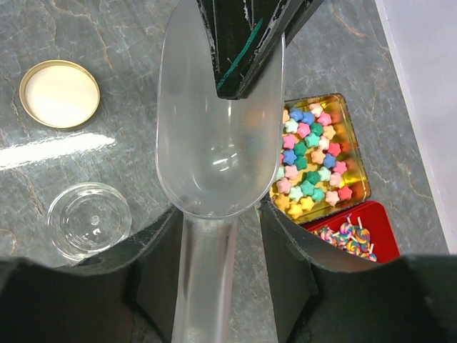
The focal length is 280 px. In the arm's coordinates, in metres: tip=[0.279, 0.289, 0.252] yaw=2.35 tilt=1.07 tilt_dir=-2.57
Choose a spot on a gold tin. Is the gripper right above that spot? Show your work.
Gold tin: pixel (358, 187)
Where the gripper would land: (223, 211)
Error right in the image ≈ 0.292 m
Error up in the image ≈ 0.042 m
Image right, in the arm's axes = (cos(yaw), sin(yaw)) = (cos(2.35), sin(2.35)) = (-0.703, 0.711)
Image up, in the arm's axes = (-sin(yaw), cos(yaw)) = (-0.711, -0.703)
Move = error right × image right + error up × image up = 0.292 × (-0.703, 0.711) + 0.042 × (-0.711, -0.703) = (-0.235, 0.178) m
New position = tip + move = (0.279, 0.289) + (-0.235, 0.178) = (0.044, 0.467) m
Distance to move = √((-0.235)² + 0.178²) = 0.295 m
Lined up (within 0.02 m)? 0.295 ≥ 0.02, so no
